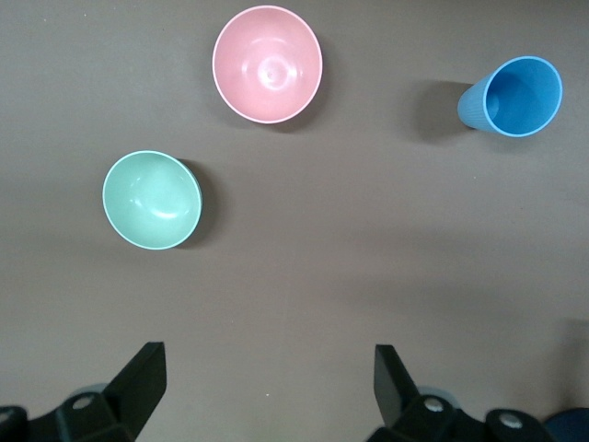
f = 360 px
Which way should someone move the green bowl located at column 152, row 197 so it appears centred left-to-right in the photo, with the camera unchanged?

Right.

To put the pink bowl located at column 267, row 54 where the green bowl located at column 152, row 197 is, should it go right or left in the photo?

Left.

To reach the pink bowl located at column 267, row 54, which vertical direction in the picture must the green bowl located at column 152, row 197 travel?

Up.

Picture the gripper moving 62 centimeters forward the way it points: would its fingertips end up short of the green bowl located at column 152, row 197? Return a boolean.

False

